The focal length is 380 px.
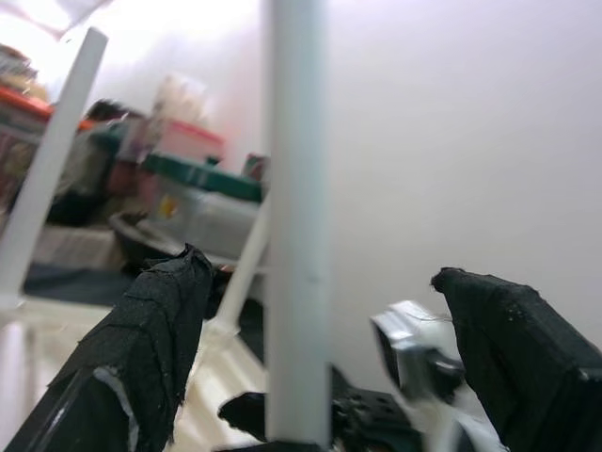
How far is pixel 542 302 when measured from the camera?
0.249ft

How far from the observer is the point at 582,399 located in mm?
62

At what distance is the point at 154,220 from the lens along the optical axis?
86.8 cm

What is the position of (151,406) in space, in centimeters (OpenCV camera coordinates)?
(-2.7, 3.2, 6.8)

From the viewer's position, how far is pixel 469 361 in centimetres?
9.0

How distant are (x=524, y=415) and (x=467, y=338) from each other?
0.022 meters

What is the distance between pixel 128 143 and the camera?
979mm

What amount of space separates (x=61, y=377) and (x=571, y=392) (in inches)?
3.21

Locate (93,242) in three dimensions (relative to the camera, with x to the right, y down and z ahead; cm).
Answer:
(-46.9, 3.5, 84.7)

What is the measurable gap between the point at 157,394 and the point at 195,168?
31.42 inches

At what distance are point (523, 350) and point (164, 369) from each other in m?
0.067

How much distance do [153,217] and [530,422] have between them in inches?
35.08

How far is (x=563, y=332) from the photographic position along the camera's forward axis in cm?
6.9

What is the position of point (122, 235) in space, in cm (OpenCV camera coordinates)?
(-39.0, 2.0, 81.9)

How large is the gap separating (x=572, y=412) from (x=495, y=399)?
0.060ft

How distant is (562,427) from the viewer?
2.53 inches

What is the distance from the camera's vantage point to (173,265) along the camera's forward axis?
0.288 feet

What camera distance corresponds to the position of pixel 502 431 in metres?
0.077
